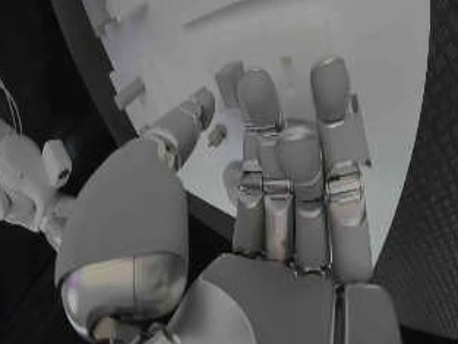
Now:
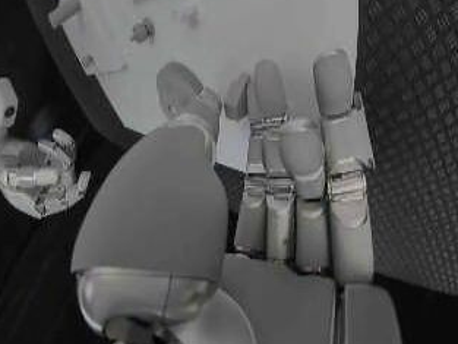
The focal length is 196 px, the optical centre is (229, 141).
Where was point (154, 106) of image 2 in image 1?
[211, 182]
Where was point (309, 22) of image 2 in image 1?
[370, 172]
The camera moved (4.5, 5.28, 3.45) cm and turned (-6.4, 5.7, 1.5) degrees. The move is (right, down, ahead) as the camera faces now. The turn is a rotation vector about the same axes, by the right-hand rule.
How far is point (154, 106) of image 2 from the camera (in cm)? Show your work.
Match in image 1: (211, 182)
Lens distortion: too large to triangulate
Depth by eye ~ 23.9 cm
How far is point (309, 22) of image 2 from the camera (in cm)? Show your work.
Match in image 1: (370, 172)
Lens distortion: too large to triangulate
Depth by eye ~ 9.3 cm
